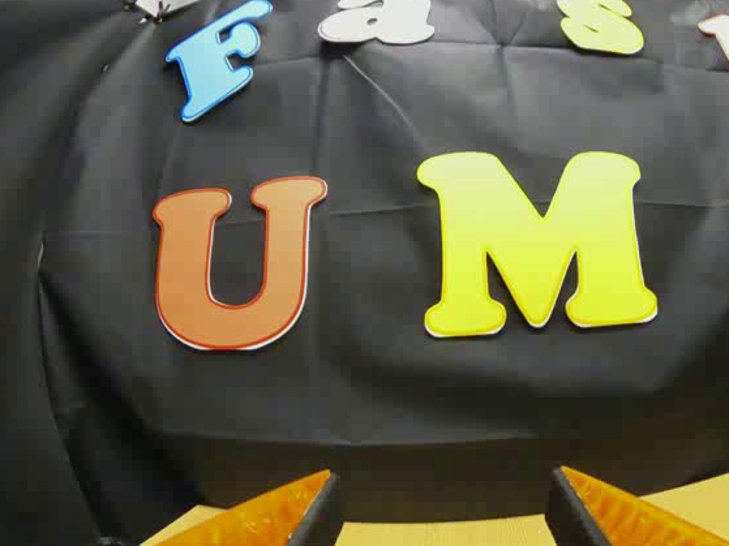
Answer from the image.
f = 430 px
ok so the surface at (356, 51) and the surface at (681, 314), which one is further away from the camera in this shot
The surface at (356, 51) is further away.
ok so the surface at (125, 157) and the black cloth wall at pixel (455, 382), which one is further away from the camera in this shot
The surface at (125, 157) is further away.
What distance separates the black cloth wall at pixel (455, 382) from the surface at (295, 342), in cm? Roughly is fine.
Close to 22 centimetres.
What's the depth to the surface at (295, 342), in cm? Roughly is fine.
I'd say 54 centimetres.
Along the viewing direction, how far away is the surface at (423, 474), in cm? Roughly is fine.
Looks like 51 centimetres.
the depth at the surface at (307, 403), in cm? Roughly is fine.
That's 53 centimetres.
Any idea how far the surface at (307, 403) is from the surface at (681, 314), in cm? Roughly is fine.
Around 55 centimetres.
